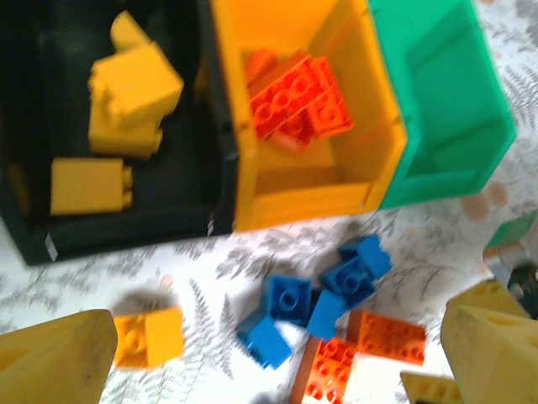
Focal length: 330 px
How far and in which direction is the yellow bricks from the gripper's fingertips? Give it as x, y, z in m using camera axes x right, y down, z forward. (-0.079, -0.101, 0.092)
